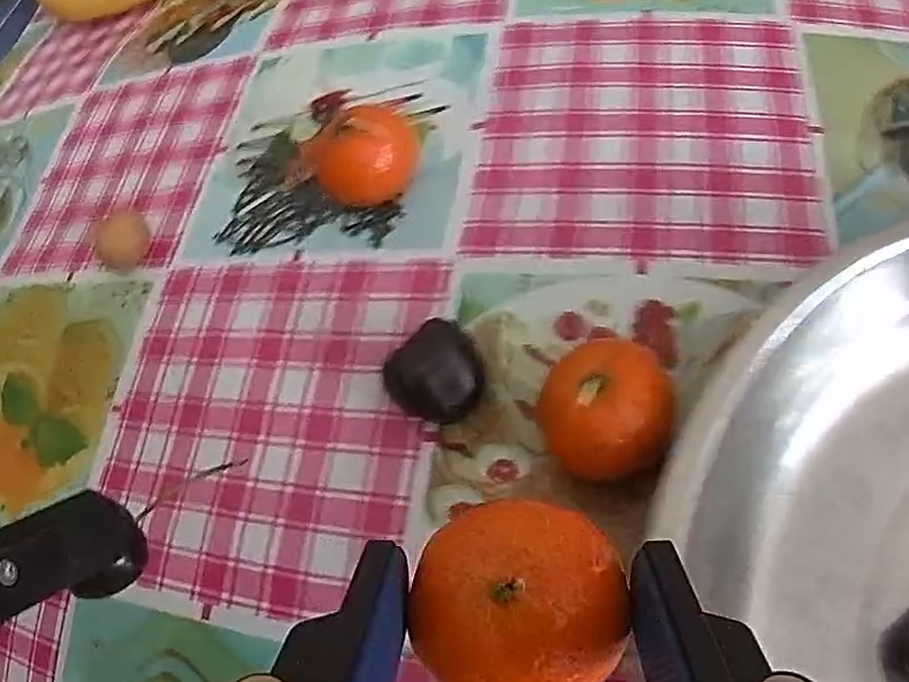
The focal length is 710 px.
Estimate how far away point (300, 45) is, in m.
0.302
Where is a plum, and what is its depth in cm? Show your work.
Location: (433, 372)
Edge pixels: (402, 411), (473, 340)
Size in pixels = sqrt((473 - 402)^2 + (411 - 340)^2) = 100 px
Actual size: about 2.8 cm
Depth = focal length * actual size / size in pixels = 710 * 2.8 / 100 = 19.9 cm
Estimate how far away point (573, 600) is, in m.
0.112
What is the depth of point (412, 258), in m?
0.236
